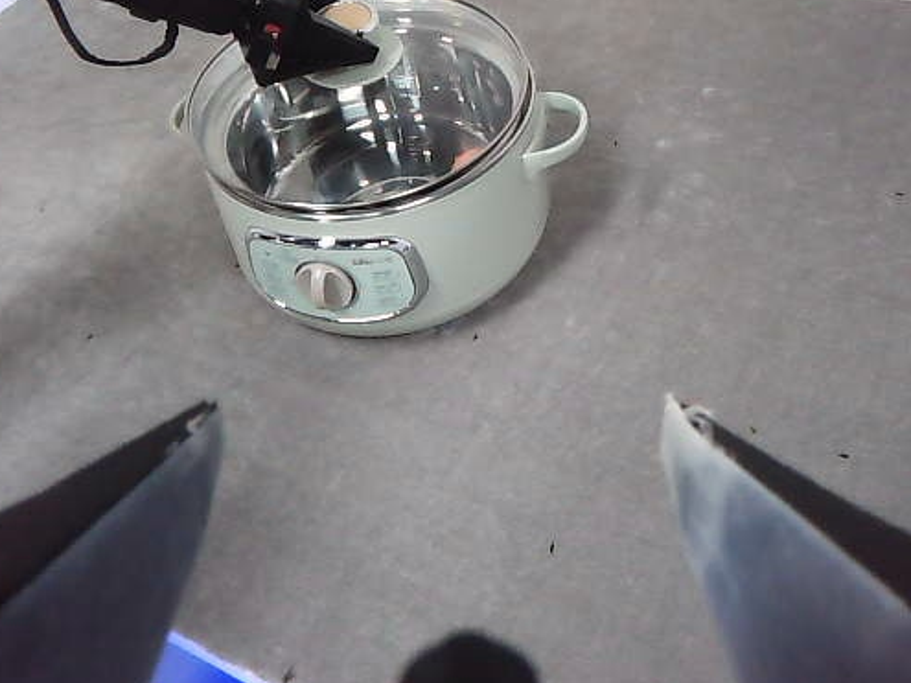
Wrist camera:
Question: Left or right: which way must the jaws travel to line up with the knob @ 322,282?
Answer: left

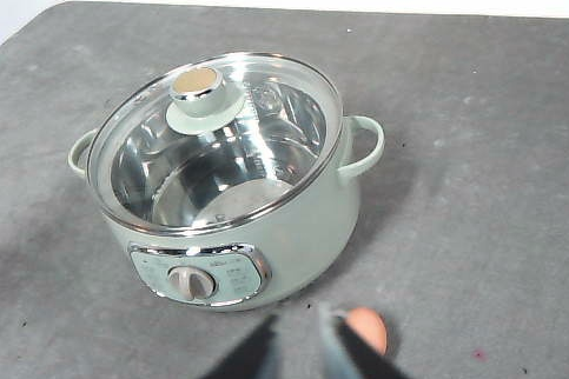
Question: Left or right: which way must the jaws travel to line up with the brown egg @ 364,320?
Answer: right

